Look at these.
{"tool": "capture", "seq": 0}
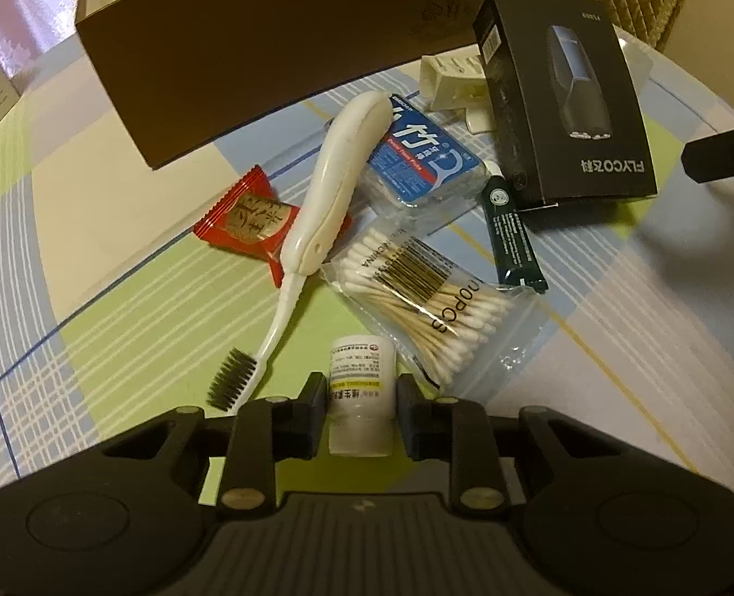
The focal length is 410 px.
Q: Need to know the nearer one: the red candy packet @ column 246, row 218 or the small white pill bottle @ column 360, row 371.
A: The small white pill bottle
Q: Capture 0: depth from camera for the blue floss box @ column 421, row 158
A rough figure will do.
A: 0.20 m
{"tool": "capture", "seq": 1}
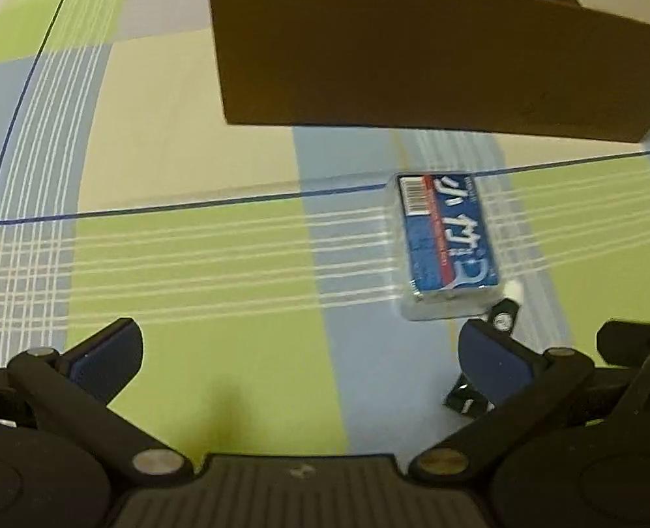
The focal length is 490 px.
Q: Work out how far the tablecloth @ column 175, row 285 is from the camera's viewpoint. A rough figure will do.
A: 0.27 m
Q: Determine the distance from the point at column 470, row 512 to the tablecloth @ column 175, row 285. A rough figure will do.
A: 0.24 m
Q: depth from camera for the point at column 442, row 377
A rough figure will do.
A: 0.26 m
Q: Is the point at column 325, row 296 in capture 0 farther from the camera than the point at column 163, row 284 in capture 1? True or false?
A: False
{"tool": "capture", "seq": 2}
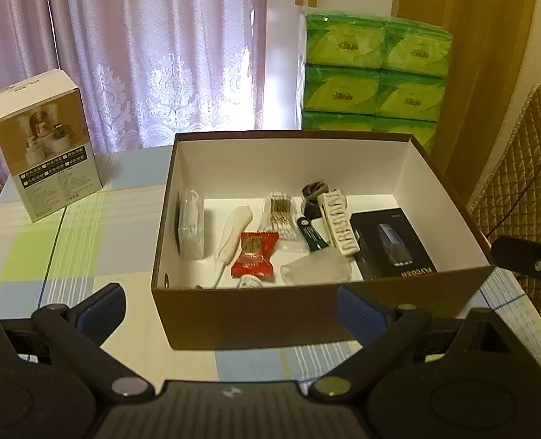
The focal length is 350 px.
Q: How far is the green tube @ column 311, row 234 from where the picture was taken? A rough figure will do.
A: 0.46 m
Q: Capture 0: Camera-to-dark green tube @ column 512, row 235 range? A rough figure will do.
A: 0.20 m
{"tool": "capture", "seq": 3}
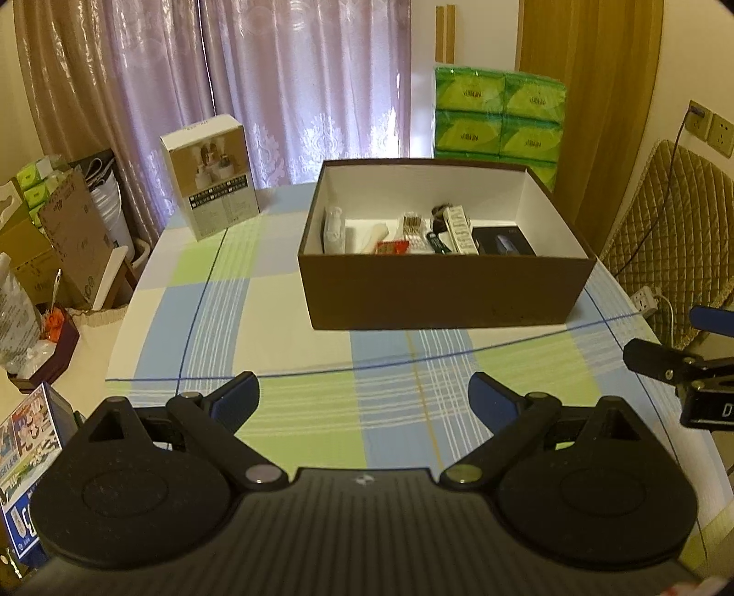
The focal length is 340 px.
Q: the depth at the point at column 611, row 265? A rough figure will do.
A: 0.85 m
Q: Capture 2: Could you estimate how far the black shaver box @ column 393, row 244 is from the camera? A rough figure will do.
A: 0.42 m
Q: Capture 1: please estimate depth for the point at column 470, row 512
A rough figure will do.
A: 0.05 m
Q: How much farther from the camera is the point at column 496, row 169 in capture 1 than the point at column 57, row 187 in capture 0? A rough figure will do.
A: 0.08 m
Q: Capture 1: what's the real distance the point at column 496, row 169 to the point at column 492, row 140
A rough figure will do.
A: 0.03 m
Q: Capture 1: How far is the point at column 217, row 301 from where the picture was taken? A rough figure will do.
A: 0.27 m
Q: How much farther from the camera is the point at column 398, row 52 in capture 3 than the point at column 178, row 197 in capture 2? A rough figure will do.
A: 0.72 m
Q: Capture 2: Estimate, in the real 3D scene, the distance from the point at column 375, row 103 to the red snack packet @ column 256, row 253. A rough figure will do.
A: 0.34 m
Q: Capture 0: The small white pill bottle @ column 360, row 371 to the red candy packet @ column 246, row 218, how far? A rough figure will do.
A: 0.10 m
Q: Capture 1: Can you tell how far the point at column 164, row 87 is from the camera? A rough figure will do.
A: 0.33 m
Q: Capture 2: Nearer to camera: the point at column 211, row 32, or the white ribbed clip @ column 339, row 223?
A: The white ribbed clip @ column 339, row 223
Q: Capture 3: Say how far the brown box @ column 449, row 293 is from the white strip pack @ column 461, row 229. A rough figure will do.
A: 0.16 m
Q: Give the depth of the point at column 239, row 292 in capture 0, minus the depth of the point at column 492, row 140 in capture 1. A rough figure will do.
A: -0.13 m
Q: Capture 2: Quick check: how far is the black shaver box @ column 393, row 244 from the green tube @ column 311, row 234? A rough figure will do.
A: 0.11 m
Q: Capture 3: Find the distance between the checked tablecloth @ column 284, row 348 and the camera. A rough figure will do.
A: 0.41 m
